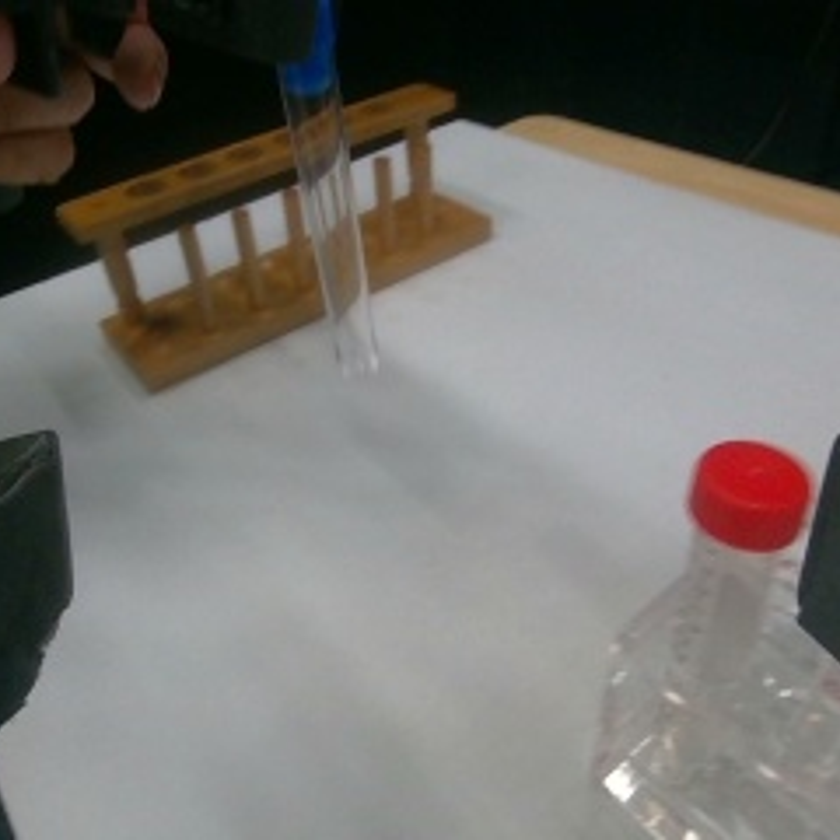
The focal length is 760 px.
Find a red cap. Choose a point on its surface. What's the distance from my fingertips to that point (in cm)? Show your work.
Where the fingertips would meet: pixel (415, 463), depth ≈ 11.2 cm
Red cap: pixel (750, 481), depth ≈ 14.1 cm
Forward = object depth − fingertip depth = 14.1 − 11.2 = 2.9 cm
Right of the fingertips ≈ 6.5 cm
Down from the fingertips ≈ 0.5 cm
Distance = √(forward² + right² + down²) = √(2.9² + 6.5² + 0.5²) = 7.1 cm
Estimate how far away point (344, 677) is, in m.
0.259
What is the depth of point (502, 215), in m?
0.513
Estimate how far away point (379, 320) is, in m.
0.428
